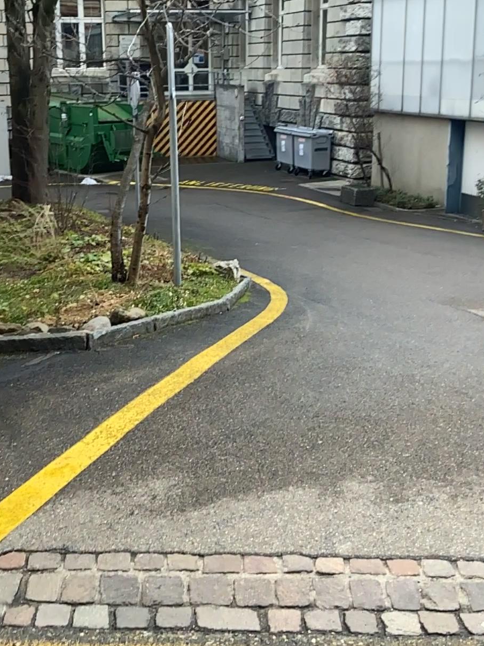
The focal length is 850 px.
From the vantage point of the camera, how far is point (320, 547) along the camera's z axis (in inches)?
117

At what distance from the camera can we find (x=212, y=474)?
3.49 meters

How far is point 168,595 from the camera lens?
2.68 metres

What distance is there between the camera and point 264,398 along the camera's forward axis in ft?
14.6

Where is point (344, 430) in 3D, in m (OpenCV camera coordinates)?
(0.47, 0.49, 4.02)

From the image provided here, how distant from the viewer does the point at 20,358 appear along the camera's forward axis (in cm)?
495

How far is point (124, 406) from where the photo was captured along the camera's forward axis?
4221mm

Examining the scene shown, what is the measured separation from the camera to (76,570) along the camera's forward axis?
2773 mm

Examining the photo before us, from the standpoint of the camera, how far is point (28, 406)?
416 centimetres

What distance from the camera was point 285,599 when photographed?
2.64 m

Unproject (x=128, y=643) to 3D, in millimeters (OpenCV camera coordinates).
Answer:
(-322, 899, 2486)

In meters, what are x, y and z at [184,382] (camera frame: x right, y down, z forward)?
(-0.31, 0.32, 4.62)
